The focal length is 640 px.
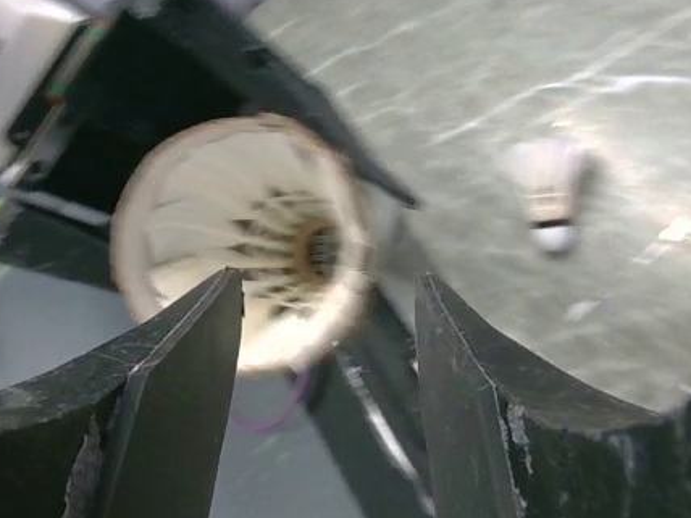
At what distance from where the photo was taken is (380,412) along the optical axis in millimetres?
534

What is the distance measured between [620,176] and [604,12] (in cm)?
14.7

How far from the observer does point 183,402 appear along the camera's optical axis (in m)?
0.100

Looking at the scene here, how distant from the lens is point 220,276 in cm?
13.8

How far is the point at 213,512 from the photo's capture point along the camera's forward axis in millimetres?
596

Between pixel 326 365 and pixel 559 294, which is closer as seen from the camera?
pixel 559 294

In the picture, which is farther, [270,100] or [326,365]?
[326,365]

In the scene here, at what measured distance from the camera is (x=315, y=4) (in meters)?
0.684

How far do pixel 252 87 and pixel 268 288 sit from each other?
81 mm

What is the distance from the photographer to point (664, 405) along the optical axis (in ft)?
1.418

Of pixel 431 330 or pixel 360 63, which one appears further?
pixel 360 63

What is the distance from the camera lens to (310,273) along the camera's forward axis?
7.23 inches

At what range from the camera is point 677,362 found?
17.05 inches

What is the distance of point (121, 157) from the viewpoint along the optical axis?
0.794 feet

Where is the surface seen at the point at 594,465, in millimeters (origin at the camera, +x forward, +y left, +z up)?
(46, -18, -14)

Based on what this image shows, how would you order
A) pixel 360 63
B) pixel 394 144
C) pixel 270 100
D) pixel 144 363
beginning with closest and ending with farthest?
pixel 144 363 < pixel 270 100 < pixel 394 144 < pixel 360 63

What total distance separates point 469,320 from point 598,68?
1.523 feet

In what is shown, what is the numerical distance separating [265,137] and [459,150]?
0.411 m

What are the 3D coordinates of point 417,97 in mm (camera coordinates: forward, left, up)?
(587, -68, 152)

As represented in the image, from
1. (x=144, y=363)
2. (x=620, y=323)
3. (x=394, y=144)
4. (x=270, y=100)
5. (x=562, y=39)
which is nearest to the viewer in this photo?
(x=144, y=363)

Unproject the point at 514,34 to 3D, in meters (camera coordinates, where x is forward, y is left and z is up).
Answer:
(0.550, -0.150, 0.200)

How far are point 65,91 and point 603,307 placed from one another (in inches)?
15.49

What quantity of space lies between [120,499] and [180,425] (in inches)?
0.92
